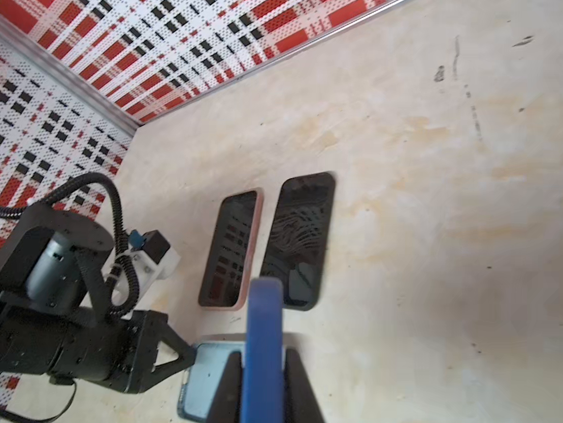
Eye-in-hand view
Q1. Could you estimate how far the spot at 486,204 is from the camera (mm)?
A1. 298

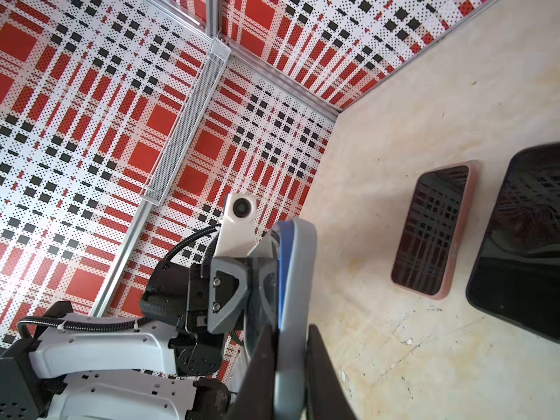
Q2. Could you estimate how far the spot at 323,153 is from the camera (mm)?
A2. 755

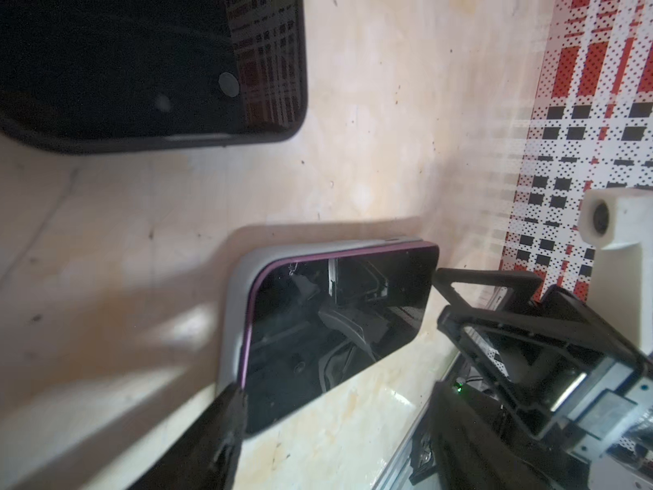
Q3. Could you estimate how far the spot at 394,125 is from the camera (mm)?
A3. 149

